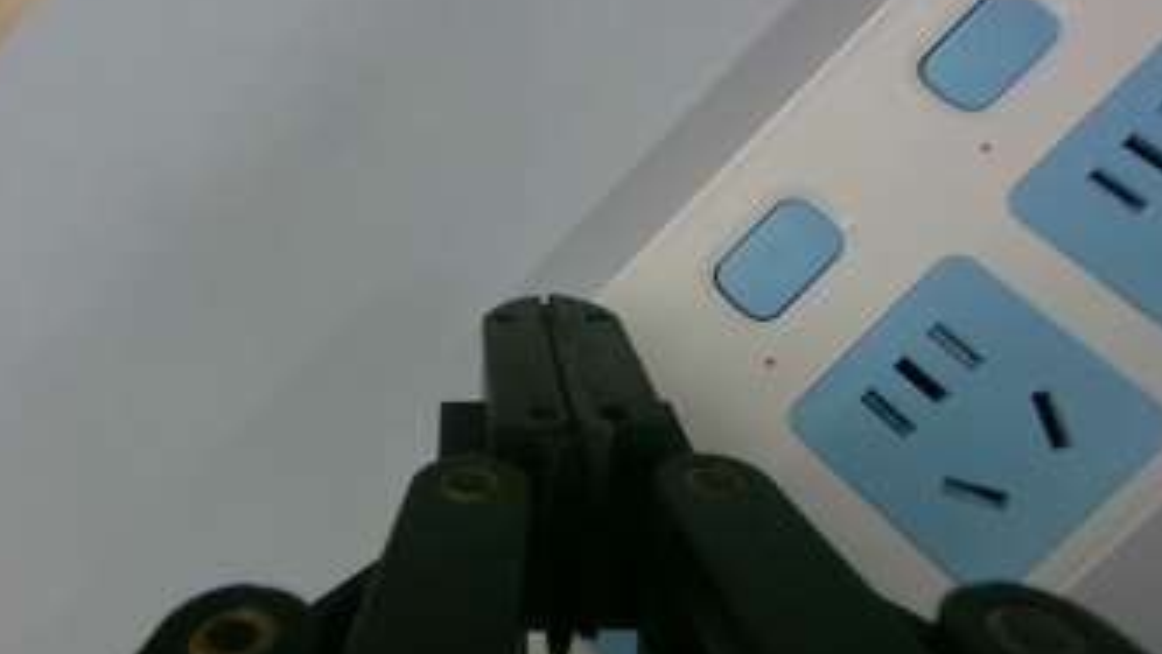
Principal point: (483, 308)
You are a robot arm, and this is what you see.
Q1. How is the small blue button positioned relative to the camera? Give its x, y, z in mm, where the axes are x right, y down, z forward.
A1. (43, -8, 111)

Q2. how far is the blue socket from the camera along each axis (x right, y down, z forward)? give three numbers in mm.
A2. (67, 14, 101)

